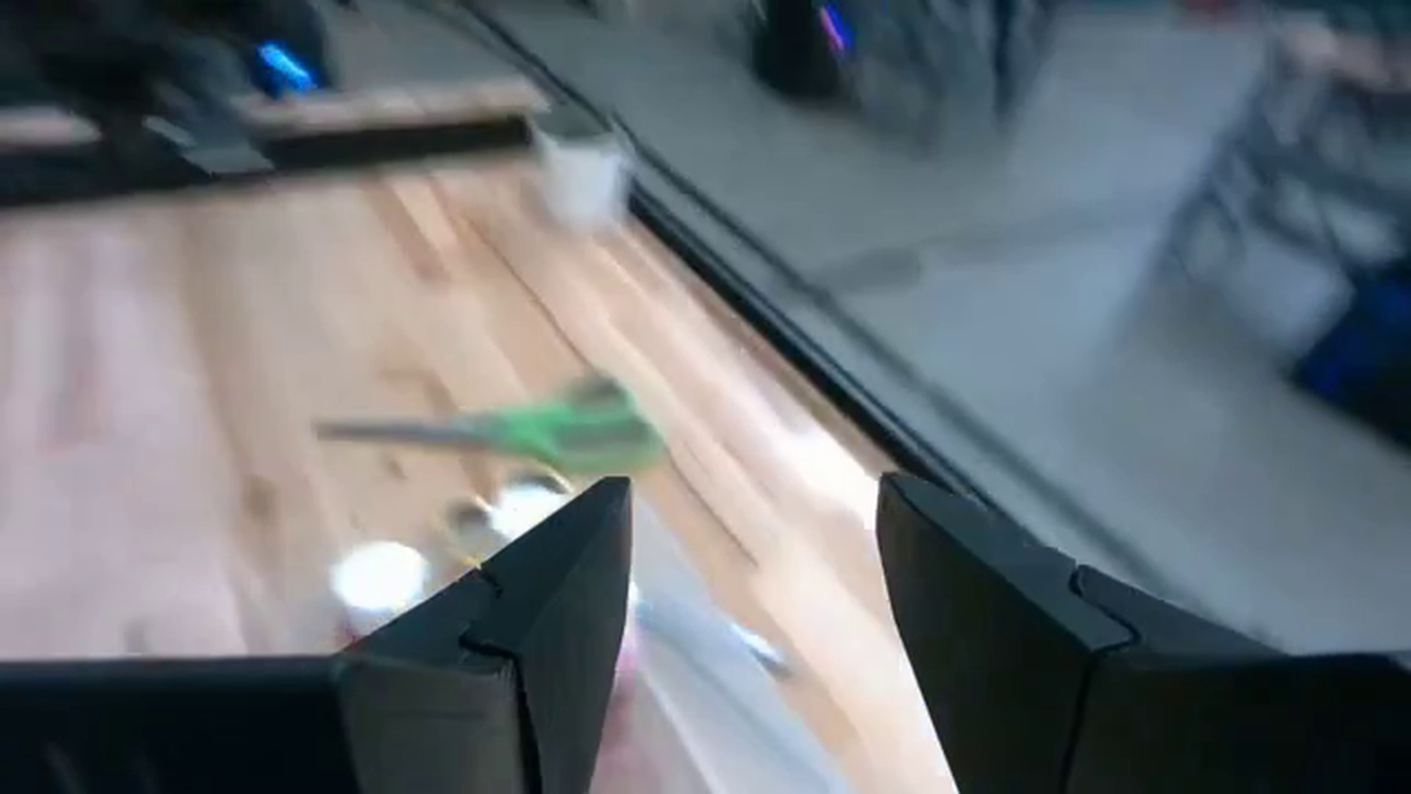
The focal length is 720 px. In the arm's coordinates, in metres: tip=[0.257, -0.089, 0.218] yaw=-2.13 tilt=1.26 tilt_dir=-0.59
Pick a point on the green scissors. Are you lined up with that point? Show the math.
Green scissors: pixel (519, 426)
Where the gripper would land if lowered straight down: below the image
Offset right in the image ≈ -0.103 m
Offset up in the image ≈ 0.254 m
Image right, in the arm's axes = (cos(yaw), sin(yaw)) = (cos(-2.13), sin(-2.13)) = (-0.531, -0.848)
Image up, in the arm's axes = (-sin(yaw), cos(yaw)) = (0.848, -0.531)
Move = offset right × image right + offset up × image up = -0.103 × (-0.531, -0.848) + 0.254 × (0.848, -0.531) = (0.270, -0.048) m
New position = tip + move = (0.257, -0.089) + (0.270, -0.048) = (0.527, -0.137) m
Distance to move = √(0.270² + (-0.048)²) = 0.274 m
Lined up (within 0.02 m)? 0.274 ≥ 0.02, so no
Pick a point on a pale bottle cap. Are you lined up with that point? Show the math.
Pale bottle cap: pixel (380, 578)
Where the gripper would land if lowered straight down: below the image
Offset right in the image ≈ -0.107 m
Offset up in the image ≈ 0.073 m
Image right, in the arm's axes = (cos(yaw), sin(yaw)) = (cos(-2.13), sin(-2.13)) = (-0.531, -0.848)
Image up, in the arm's axes = (-sin(yaw), cos(yaw)) = (0.848, -0.531)
Move = offset right × image right + offset up × image up = -0.107 × (-0.531, -0.848) + 0.073 × (0.848, -0.531) = (0.119, 0.052) m
New position = tip + move = (0.257, -0.089) + (0.119, 0.052) = (0.376, -0.037) m
Distance to move = √(0.119² + 0.052²) = 0.130 m
Lined up (within 0.02 m)? 0.130 ≥ 0.02, so no
